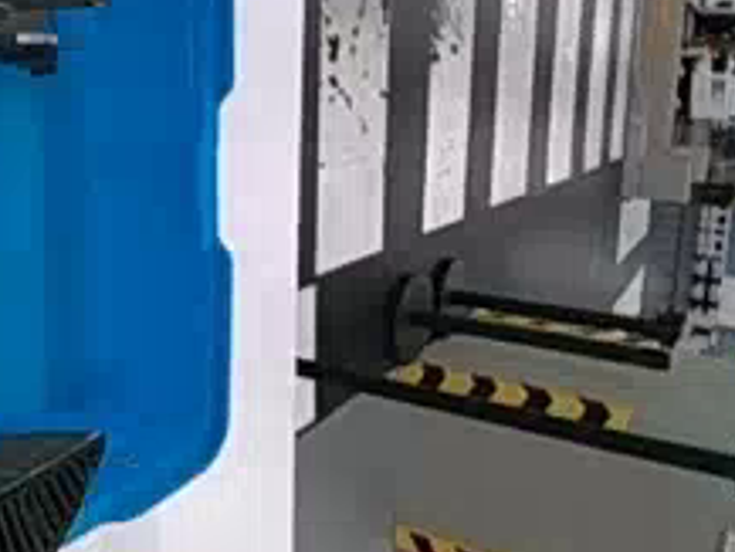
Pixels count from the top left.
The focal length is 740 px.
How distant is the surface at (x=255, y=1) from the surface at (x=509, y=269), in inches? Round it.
130 inches.
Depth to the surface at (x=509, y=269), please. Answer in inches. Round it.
145 inches.
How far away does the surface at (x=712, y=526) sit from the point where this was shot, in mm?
2251 millimeters.
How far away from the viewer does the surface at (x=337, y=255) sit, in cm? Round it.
217 centimeters.
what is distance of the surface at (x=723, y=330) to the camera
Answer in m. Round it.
10.72 meters.
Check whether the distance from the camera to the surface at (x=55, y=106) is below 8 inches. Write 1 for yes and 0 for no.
0
